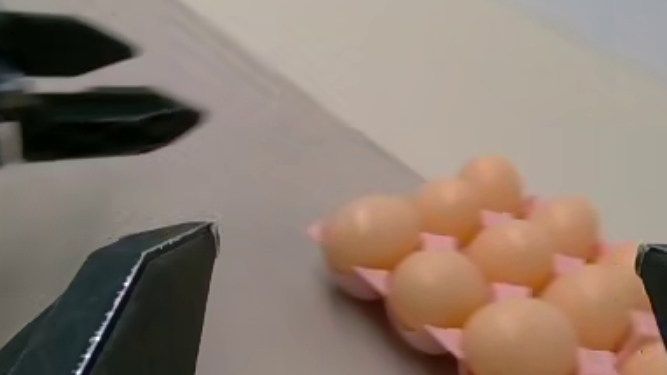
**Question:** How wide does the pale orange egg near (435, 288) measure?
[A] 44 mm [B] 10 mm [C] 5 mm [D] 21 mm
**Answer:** [A]

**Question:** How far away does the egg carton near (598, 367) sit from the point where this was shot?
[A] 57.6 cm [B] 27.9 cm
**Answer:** [B]

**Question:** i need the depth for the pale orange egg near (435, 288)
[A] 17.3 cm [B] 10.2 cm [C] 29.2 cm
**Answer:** [C]

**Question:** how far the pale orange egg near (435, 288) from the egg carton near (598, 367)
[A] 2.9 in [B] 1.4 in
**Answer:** [A]

